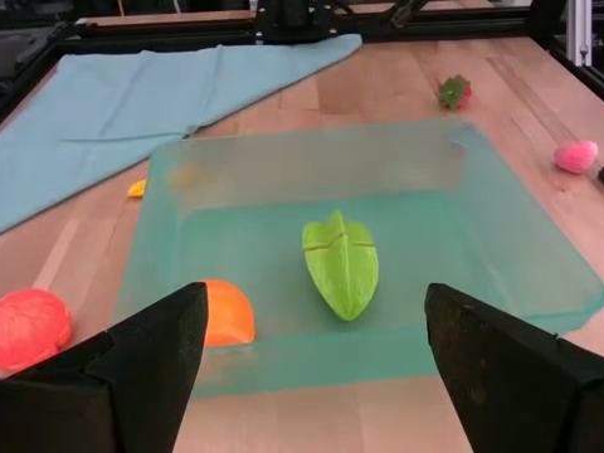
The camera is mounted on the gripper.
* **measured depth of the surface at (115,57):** 0.585 m
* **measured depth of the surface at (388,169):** 0.355 m
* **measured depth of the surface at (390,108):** 0.478 m
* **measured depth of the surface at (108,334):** 0.072 m
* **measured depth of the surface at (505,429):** 0.075 m
